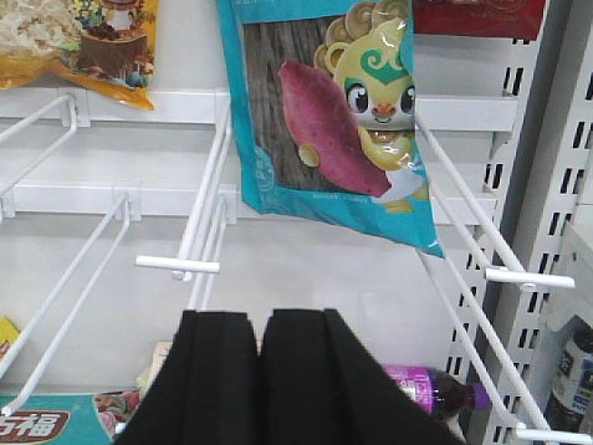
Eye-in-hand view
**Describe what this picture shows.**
A dark gripper reaches toward a white rack with metal prongs, where a blue snack bag with a cartoon character hangs above a few other packaged goods and a bottle lying on its side.

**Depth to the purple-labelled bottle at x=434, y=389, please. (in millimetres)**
702 mm

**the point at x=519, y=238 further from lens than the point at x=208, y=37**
Yep

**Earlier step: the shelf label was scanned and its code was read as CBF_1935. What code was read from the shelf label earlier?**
The code read from the shelf label was CBF_1935.

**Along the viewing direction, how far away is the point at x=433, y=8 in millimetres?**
496 mm

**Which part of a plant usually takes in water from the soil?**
The roots usually take in water from the soil.

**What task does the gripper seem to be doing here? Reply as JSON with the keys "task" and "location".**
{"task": "picking or placing packaged goods", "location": "white store-style rack"}

